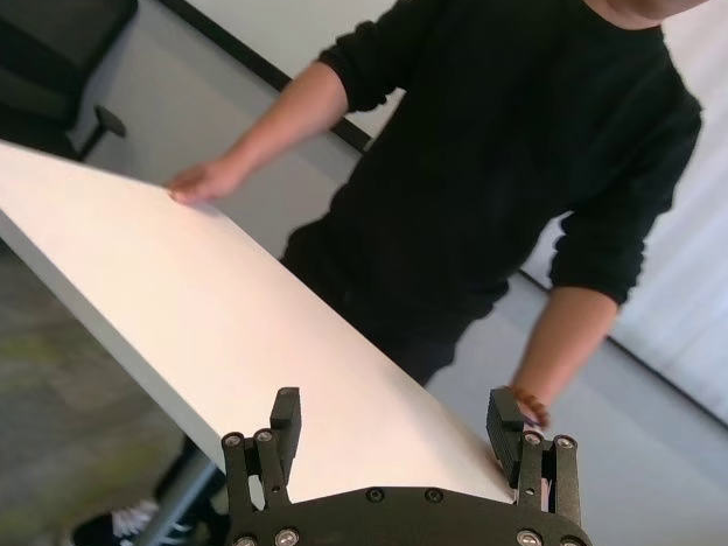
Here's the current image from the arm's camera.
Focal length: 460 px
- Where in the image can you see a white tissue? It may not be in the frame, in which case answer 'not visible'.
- not visible
- For this image, determine the depth of the spot at pixel (232, 174).
- The estimated depth of the spot at pixel (232, 174) from the camera is 65.4 centimeters.
- At what distance from the camera does the black office chair appear? It may not be in the frame, in which case answer 'not visible'.
- The depth at the black office chair is 158.0 centimeters.
- Give me the range from the camera to the spot at pixel (690, 218).
- The distance between the lens and the spot at pixel (690, 218) is 111.5 centimeters.
